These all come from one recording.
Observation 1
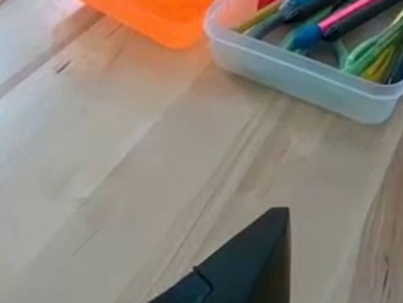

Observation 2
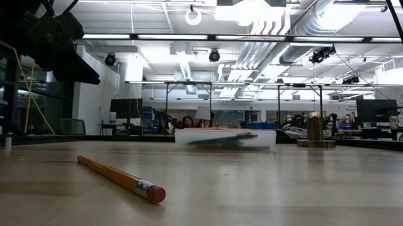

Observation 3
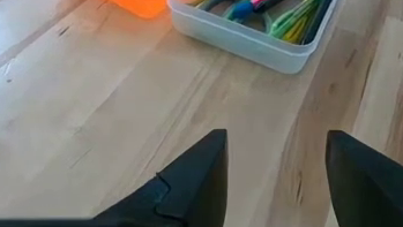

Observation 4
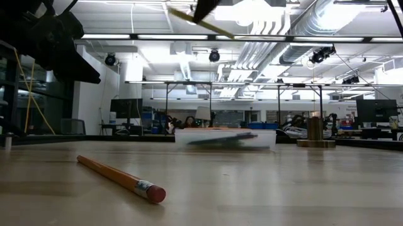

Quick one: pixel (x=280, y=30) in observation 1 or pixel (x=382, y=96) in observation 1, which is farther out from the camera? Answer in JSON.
{"value": "pixel (x=280, y=30) in observation 1"}
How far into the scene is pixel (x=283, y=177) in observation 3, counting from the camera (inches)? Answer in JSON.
{"value_in": 10.0}
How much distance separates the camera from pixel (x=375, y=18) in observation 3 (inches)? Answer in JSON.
{"value_in": 14.3}
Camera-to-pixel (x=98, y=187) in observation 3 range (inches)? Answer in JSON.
{"value_in": 9.8}
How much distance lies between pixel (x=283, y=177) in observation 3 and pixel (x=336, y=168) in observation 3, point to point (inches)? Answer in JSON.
{"value_in": 6.5}
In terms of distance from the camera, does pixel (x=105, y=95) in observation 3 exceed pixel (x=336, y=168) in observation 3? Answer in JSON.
{"value": true}
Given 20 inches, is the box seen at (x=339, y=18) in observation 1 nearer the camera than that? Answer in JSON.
{"value": true}
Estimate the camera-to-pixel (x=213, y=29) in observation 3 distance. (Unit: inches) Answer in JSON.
{"value_in": 11.9}
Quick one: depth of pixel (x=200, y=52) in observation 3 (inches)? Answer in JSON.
{"value_in": 12.8}
